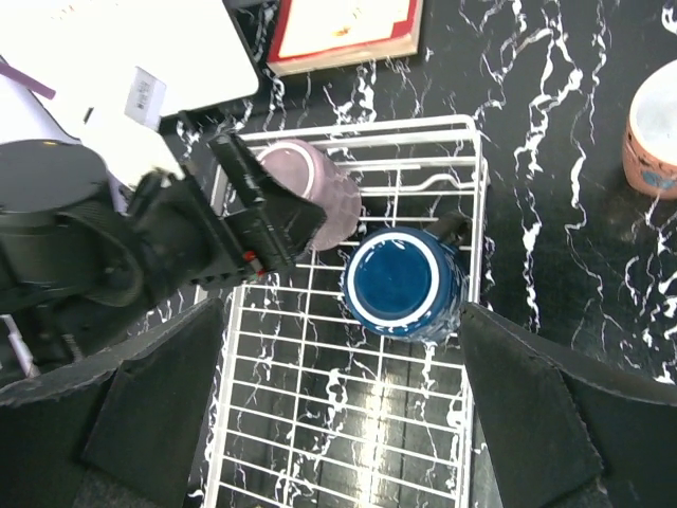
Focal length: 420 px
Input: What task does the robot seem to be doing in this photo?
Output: Handling mugs on a rack
Input: Tell me the distance from the viewpoint to the spot at pixel (296, 200). Answer in millimetres.
Output: 318 millimetres
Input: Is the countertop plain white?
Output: No
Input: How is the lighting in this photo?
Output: The scene is well lit, with a bright reflection on the shiny counter and a washed-out area at the upper left.
Input: 820 millimetres: is the spot at pixel (284, 150) farther than that from the camera?
Output: no
Input: What's the camera's distance to the dark blue cup located at (402, 279), in millimetres?
Output: 303 millimetres
